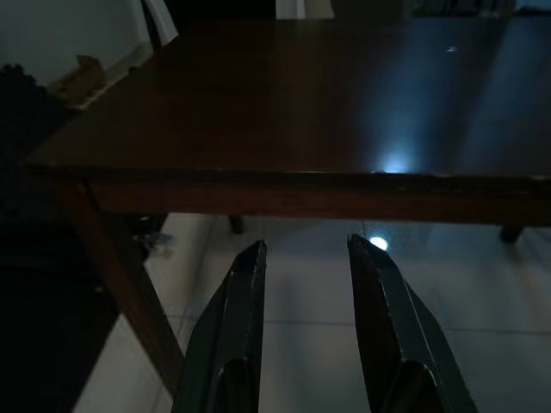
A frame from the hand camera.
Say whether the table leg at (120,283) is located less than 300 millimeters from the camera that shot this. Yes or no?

No.

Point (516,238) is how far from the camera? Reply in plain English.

About 1172 millimeters.

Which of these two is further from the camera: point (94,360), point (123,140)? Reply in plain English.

Looks like point (94,360).

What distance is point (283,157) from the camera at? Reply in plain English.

Around 342 millimeters.

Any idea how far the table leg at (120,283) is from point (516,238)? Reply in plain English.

Around 1225 millimeters.

